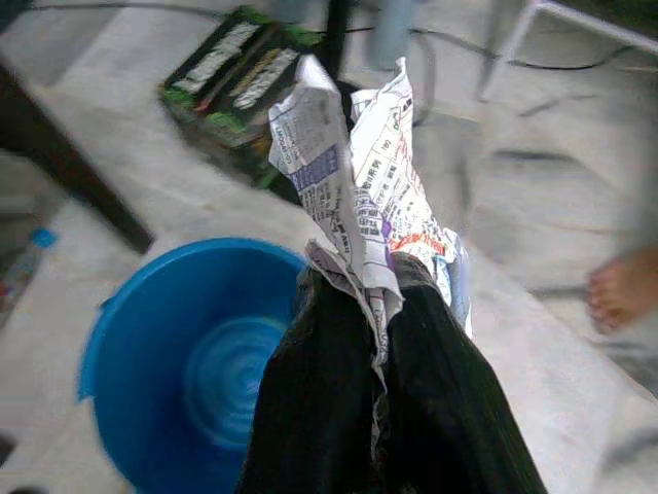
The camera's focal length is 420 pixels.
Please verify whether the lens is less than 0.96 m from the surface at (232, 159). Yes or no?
Yes.
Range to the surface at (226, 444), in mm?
Around 580 mm.
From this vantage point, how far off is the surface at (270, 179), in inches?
Around 28.6 in.
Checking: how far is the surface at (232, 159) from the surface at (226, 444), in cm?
Around 42.4 cm.
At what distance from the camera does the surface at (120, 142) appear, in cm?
Around 77.9 cm.
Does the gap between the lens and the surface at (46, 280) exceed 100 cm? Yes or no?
No.
